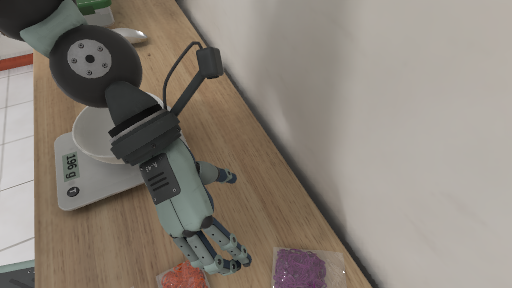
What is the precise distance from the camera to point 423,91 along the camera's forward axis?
0.216m

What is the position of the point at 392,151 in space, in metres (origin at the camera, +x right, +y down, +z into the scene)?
(0.141, 0.008, 0.268)

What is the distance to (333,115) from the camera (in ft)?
1.104

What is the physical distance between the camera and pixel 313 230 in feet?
1.369

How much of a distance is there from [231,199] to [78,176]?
0.262 m

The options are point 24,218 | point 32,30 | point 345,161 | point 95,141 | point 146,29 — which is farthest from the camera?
point 24,218

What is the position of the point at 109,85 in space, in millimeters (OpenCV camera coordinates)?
(-119, -48, 211)

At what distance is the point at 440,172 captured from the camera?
0.227 m

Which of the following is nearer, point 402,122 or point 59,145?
point 402,122

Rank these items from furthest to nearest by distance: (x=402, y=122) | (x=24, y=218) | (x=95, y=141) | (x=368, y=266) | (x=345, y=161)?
(x=24, y=218), (x=95, y=141), (x=368, y=266), (x=345, y=161), (x=402, y=122)

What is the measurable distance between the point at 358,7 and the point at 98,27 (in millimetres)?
230

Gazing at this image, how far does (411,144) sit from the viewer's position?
24.4cm

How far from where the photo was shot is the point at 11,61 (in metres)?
1.678

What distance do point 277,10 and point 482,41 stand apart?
262mm

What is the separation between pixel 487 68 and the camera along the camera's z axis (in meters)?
0.171

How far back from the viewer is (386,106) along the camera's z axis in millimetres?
255

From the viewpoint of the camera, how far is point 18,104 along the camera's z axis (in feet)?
4.972

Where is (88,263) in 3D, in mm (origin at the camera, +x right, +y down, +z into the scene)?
(-242, 173, 376)

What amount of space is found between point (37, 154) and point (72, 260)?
0.763ft

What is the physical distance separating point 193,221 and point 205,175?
45 mm

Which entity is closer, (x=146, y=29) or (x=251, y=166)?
(x=251, y=166)

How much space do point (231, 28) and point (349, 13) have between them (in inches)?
13.57

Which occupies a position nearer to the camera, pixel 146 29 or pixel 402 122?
pixel 402 122
